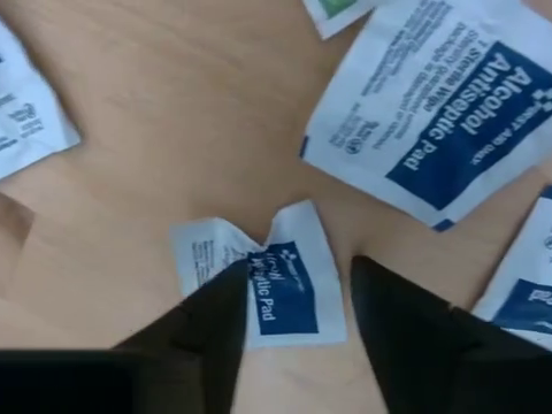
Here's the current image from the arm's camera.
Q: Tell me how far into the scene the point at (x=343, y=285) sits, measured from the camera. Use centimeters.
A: roughly 11.0 cm
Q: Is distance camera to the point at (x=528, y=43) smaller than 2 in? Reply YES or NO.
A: NO
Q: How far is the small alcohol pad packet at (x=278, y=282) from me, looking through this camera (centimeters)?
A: roughly 11.1 cm
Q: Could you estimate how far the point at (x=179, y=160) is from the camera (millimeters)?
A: roughly 95 mm
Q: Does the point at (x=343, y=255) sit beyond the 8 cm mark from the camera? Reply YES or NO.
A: YES
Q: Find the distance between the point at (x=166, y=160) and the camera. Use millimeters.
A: roughly 96 mm
